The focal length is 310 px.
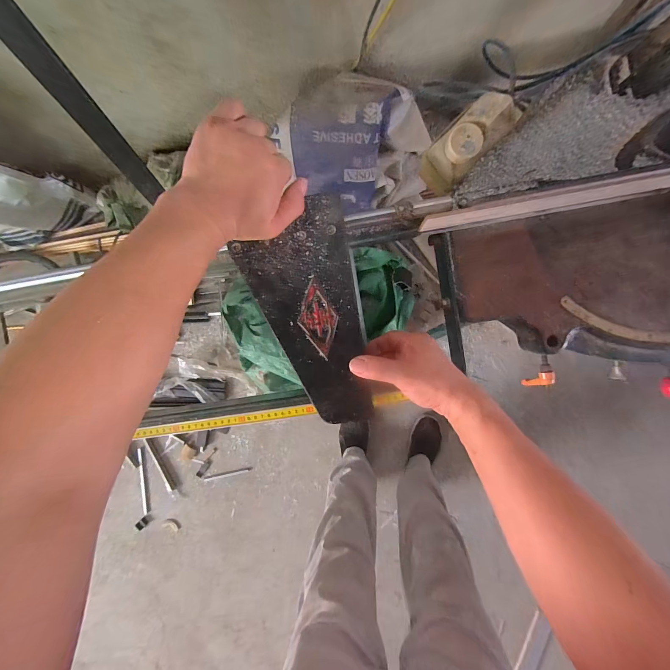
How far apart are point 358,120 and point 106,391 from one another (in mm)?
826

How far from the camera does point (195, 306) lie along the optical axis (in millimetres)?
1141

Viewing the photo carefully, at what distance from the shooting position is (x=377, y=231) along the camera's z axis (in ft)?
1.41

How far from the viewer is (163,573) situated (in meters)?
1.26

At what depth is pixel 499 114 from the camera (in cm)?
38.0

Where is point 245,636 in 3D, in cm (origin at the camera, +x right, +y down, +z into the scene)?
(-36.4, 123.1, 127.8)

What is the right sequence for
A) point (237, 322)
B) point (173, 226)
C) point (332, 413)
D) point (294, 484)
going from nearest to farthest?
1. point (173, 226)
2. point (332, 413)
3. point (237, 322)
4. point (294, 484)

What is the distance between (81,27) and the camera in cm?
66.0

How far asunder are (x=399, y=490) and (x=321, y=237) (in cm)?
88.7

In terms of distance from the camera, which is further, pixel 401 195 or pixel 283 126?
pixel 401 195

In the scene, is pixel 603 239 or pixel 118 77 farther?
pixel 118 77

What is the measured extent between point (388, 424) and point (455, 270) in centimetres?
86.2

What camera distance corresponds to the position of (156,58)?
29.04 inches

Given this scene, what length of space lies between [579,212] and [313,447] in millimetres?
1032

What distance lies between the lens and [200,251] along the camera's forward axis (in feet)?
0.91

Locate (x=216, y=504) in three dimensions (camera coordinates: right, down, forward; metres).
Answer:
(-0.467, 0.667, 1.229)

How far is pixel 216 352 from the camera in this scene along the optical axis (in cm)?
114.0

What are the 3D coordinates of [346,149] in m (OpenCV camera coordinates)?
(0.029, -0.485, 0.819)

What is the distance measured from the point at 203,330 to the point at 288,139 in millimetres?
723

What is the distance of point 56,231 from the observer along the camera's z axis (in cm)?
119.8

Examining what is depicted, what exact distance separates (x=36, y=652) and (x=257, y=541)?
4.192ft

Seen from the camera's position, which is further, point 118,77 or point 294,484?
point 294,484

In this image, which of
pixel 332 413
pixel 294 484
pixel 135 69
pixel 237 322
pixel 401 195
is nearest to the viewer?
pixel 332 413
